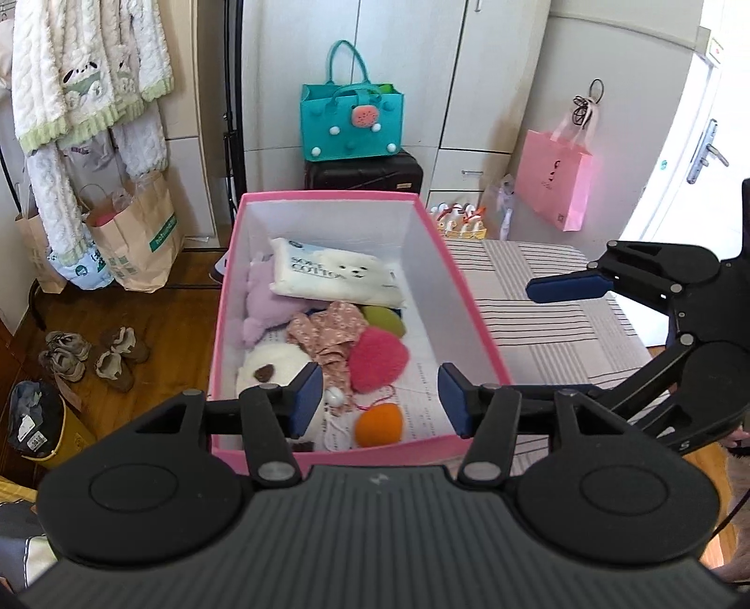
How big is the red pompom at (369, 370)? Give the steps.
Real size ≈ 6.1 cm
Edges: (355, 391), (394, 335)
Size in pixels = √((394 − 355)² + (391 − 335)²) = 68 px
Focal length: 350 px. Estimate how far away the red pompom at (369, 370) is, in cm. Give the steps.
Distance from the camera = focal length × real size / size in pixels = 350 × 6.1 / 68 = 31.4 cm
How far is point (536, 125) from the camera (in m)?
1.09
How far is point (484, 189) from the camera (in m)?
1.34
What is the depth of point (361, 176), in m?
0.94
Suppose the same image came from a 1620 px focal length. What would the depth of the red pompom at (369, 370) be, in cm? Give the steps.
Distance from the camera = focal length × real size / size in pixels = 1620 × 6.1 / 68 = 145.3 cm
